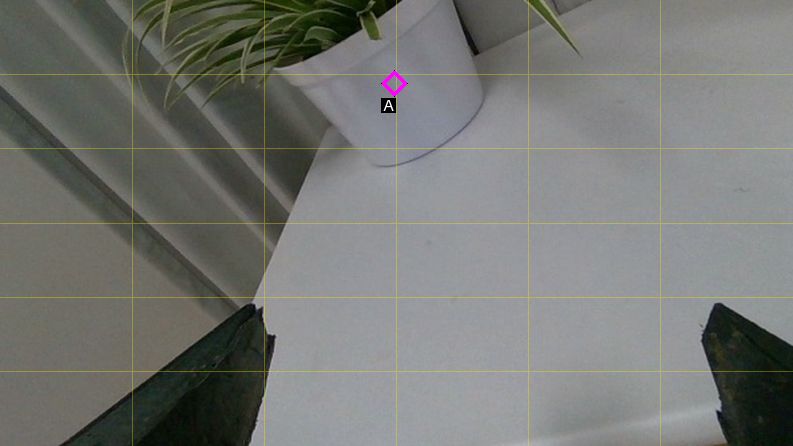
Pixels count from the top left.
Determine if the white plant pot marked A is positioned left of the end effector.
yes
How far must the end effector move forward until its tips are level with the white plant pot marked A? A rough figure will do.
around 37 cm
